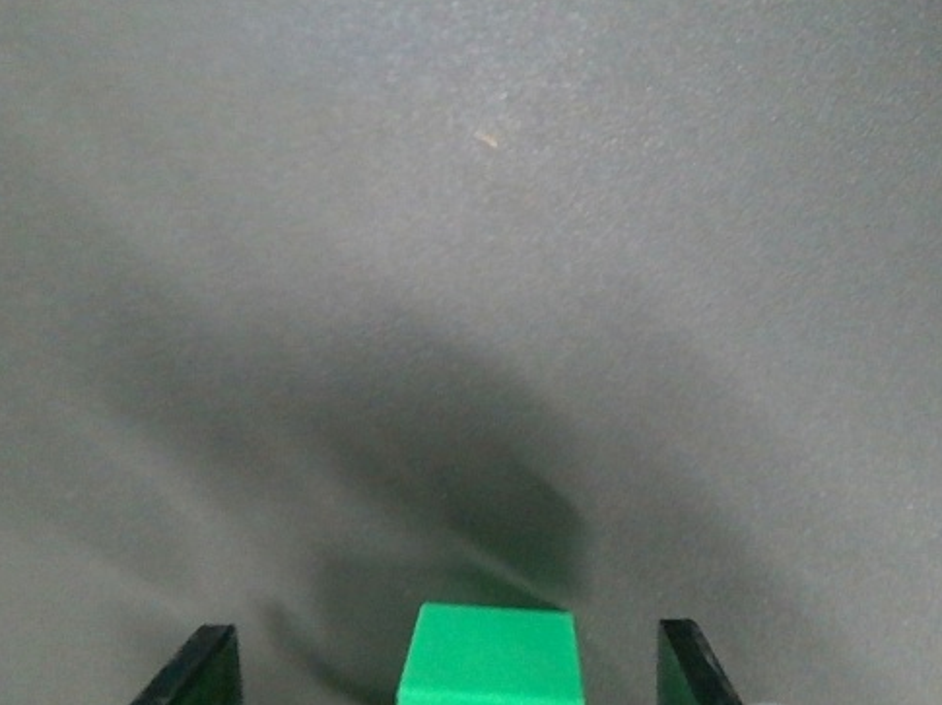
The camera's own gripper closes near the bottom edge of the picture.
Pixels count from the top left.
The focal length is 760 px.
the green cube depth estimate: 13.5cm
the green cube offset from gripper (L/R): 0.9cm right
